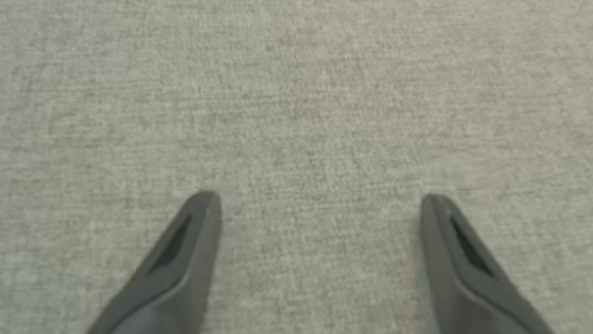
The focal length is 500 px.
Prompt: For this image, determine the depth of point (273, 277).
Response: about 94 mm

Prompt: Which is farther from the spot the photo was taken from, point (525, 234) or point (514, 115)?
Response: point (514, 115)

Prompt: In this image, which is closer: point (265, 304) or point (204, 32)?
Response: point (265, 304)

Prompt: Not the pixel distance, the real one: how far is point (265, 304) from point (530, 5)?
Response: about 135 mm

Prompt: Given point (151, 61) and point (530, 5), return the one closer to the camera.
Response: point (151, 61)

